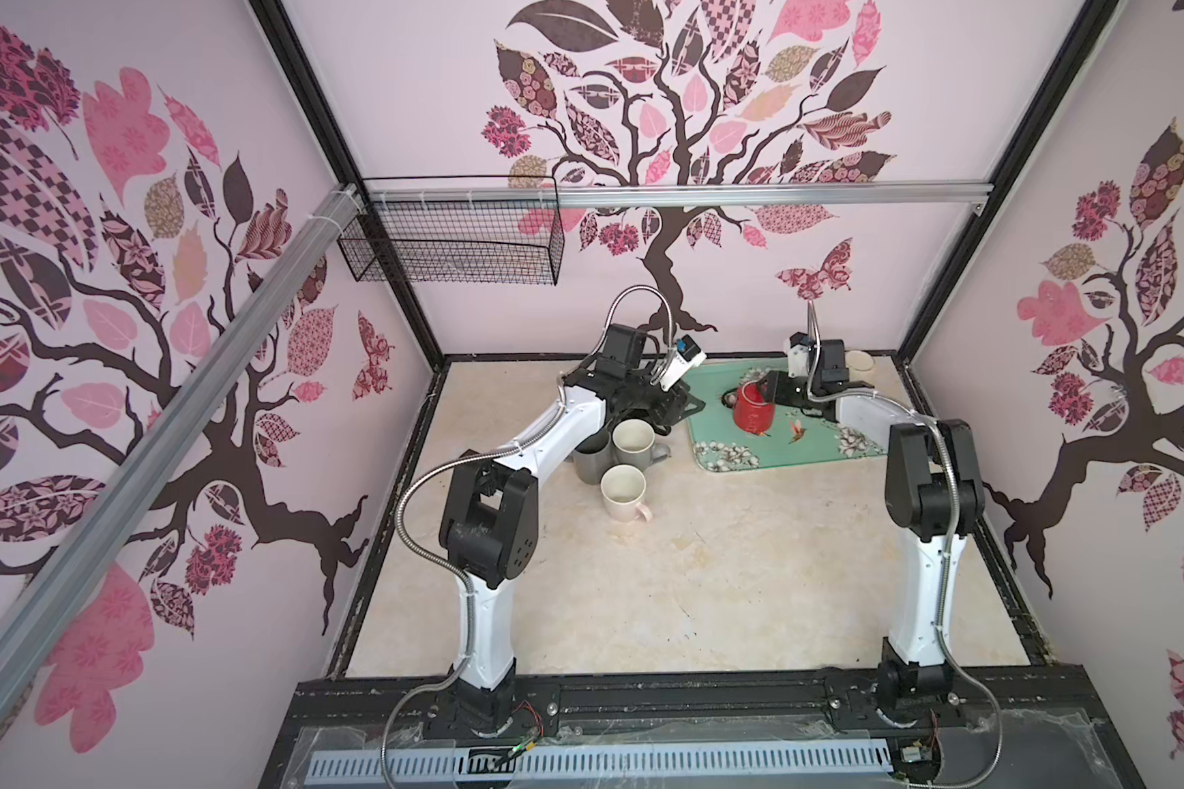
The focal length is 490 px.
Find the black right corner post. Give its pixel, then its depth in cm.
(1064, 72), 77.9 cm
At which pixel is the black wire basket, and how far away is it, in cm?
(520, 240), 81.3 cm
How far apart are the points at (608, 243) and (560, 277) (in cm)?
18.2
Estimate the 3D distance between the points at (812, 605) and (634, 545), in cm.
33.1
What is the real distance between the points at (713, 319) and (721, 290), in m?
0.084
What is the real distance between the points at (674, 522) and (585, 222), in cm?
62.7
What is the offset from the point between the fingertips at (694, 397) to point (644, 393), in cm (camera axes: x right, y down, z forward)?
-8.9, -0.7, -11.1
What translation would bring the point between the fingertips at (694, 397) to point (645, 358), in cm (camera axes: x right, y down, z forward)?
-8.8, -6.1, -13.1
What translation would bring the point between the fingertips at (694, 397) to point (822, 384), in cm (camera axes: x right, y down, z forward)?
21.4, -2.2, -5.9
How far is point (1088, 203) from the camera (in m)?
0.767
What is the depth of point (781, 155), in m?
0.908
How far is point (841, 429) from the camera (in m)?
1.088
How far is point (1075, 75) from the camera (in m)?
0.784
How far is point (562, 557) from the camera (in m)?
0.916
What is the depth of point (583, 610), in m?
0.855
